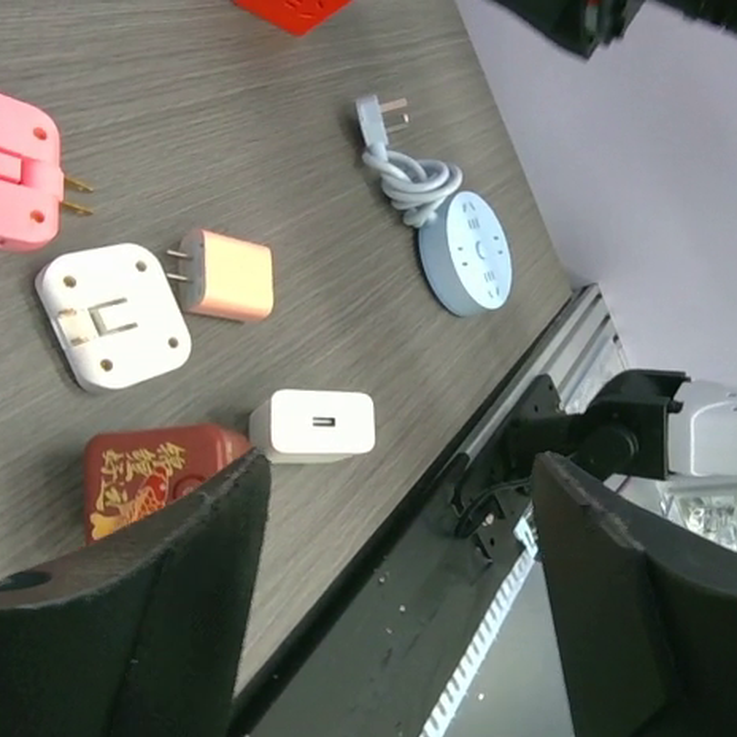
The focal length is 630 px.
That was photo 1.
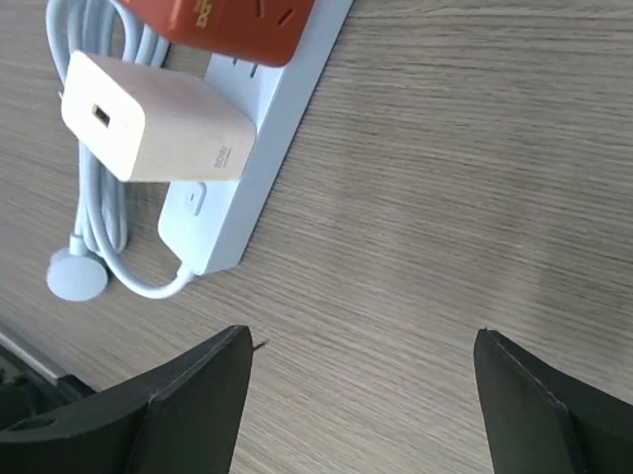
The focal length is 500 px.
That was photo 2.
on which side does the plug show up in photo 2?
left

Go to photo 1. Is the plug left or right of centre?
left

